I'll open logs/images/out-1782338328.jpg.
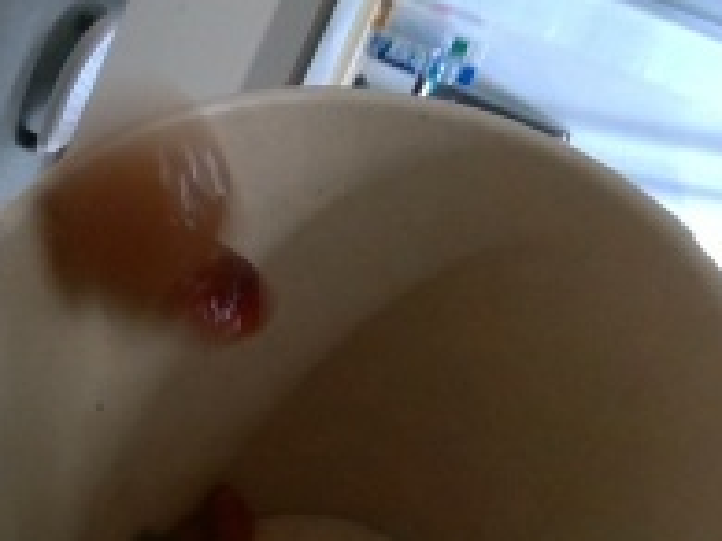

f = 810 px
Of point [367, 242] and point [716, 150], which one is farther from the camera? point [716, 150]
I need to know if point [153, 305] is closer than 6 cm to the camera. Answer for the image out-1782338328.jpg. no
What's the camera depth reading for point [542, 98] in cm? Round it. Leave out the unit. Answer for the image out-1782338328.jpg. 177
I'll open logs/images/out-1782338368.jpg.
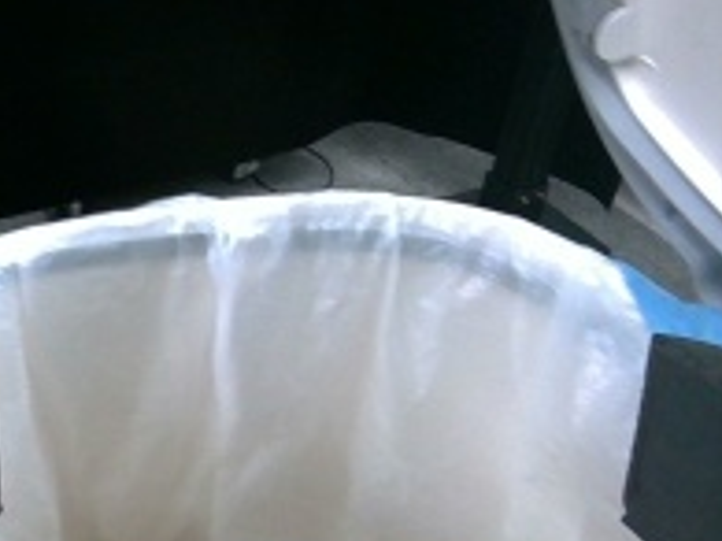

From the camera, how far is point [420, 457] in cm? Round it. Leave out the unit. 24
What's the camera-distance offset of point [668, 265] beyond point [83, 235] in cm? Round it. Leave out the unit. 152
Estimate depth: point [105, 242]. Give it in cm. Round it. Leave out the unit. 20
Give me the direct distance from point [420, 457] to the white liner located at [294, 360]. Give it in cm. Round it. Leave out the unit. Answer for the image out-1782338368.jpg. 5
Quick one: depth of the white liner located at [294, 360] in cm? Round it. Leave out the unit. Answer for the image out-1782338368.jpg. 23
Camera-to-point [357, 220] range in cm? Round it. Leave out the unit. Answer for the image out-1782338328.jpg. 10
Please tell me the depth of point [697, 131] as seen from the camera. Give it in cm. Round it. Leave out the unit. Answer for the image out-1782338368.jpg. 19
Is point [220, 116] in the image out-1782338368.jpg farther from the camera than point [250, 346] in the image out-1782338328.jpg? yes
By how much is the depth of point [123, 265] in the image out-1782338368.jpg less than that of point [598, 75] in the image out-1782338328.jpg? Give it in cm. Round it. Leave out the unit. 134
